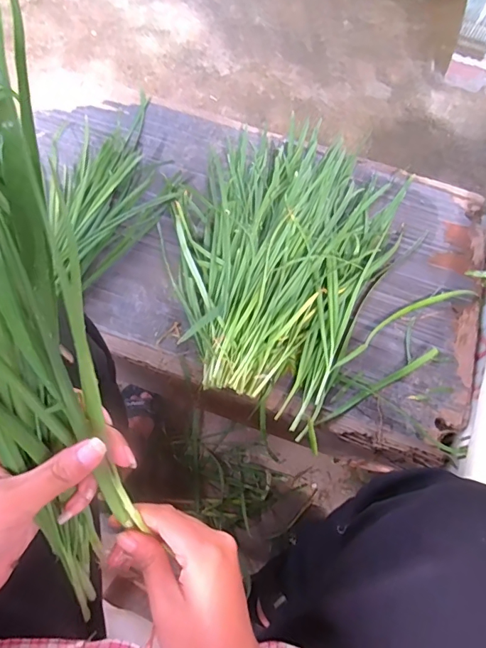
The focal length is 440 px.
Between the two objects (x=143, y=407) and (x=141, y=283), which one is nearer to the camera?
(x=141, y=283)

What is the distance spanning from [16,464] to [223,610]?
5.29 inches

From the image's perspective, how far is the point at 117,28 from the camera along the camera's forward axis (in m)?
1.199

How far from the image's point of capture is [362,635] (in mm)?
281

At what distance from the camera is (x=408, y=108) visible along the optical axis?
1.139 m

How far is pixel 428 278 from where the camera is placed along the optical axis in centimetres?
59.4

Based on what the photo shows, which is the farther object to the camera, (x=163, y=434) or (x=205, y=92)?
(x=205, y=92)

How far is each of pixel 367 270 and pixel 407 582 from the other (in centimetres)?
37.5

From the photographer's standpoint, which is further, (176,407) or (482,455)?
(176,407)

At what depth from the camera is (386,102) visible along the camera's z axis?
114.2 centimetres

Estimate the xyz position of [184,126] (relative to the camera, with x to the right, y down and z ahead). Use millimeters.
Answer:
(-91, -307, 688)

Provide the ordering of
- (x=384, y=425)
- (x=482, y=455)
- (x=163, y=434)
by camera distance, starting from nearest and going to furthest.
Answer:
(x=482, y=455), (x=384, y=425), (x=163, y=434)

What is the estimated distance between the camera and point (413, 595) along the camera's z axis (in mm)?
282

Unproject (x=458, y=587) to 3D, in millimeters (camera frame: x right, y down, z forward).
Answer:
(137, 167, 281)

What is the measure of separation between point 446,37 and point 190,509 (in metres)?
1.437

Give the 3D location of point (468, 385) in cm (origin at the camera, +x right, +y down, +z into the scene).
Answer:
(27.3, 7.4, 53.7)

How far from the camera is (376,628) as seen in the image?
0.281 metres

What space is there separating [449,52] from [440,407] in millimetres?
1195

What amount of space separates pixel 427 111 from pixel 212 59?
0.579m

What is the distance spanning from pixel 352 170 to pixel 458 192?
163 mm

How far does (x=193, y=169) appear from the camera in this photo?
2.125 ft

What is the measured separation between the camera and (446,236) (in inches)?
24.75

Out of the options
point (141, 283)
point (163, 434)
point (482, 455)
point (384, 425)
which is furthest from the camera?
point (163, 434)
